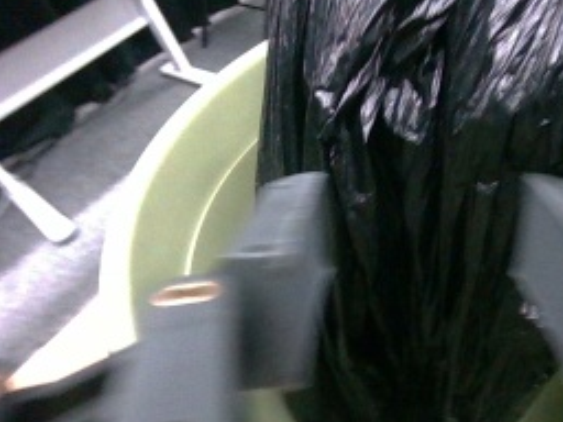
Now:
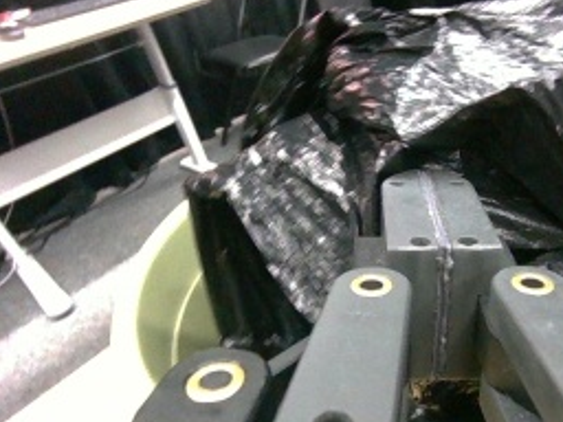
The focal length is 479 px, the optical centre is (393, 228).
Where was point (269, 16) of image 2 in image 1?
out of view
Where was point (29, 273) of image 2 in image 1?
[24, 200]
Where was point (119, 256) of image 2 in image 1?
[114, 175]
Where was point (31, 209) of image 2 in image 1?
[13, 133]
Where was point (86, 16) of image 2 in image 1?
out of view
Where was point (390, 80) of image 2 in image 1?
out of view
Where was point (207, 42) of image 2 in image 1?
out of view
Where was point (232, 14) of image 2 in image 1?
out of view
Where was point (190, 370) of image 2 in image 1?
on the gripper
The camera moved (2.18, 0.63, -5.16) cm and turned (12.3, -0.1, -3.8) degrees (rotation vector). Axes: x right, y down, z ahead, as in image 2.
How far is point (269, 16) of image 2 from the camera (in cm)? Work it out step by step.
In image 1: out of view, so can't triangulate
Depth ≈ 226.7 cm
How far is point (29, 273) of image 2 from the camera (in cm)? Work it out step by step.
In image 1: (24, 200)
Lens distortion: small
Without the rotation = (24, 200) rotated by (-12.3, 0.1, 3.8) degrees = (23, 279)
Shift in x = 23 - 29 = -6 px, too small to triangulate
Depth ≈ 158.6 cm
